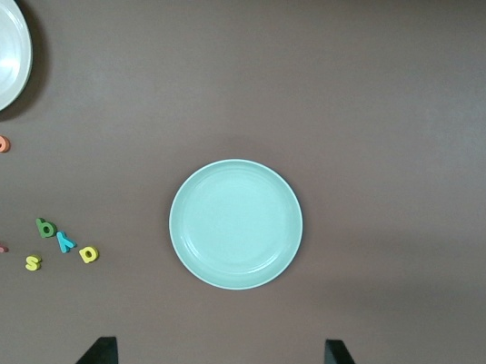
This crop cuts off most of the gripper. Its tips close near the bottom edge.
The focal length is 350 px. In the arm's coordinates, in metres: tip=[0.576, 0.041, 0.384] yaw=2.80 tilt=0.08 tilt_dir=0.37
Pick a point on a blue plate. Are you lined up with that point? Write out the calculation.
Blue plate: at (236, 213)
Spot straight below the gripper: (252, 216)
Offset right in the image ≈ -0.024 m
Offset up in the image ≈ 0.005 m
Image right, in the arm's axes = (cos(yaw), sin(yaw)) = (cos(2.80), sin(2.80)) = (-0.942, 0.335)
Image up, in the arm's axes = (-sin(yaw), cos(yaw)) = (-0.335, -0.942)
Move = offset right * image right + offset up * image up = -0.024 * (-0.942, 0.335) + 0.005 * (-0.335, -0.942) = (0.021, -0.013) m
Goal = tip + move = (0.576, 0.041) + (0.021, -0.013) = (0.597, 0.028) m
Length of the move = sqrt(0.021^2 + (-0.013)^2) = 0.025 m
Lined up (within 0.02 m)? 0.025 >= 0.02, so no
